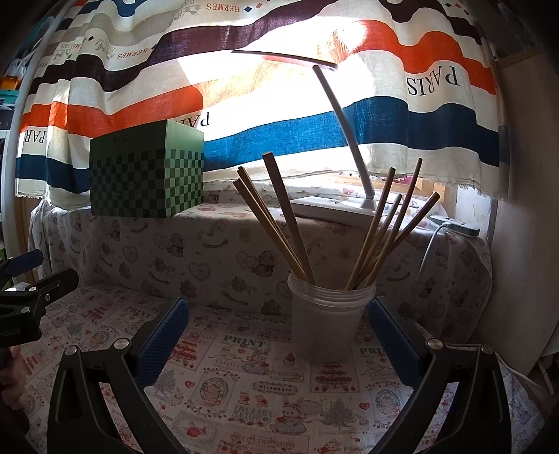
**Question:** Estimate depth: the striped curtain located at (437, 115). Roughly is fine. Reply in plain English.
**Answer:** 222 mm, roughly.

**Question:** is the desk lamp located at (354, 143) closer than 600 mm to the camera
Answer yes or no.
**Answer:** Yes

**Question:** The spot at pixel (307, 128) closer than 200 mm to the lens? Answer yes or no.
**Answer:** No

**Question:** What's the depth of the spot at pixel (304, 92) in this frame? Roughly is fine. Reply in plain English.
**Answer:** Roughly 312 mm.

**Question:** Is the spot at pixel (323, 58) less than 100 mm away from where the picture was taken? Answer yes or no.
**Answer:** No

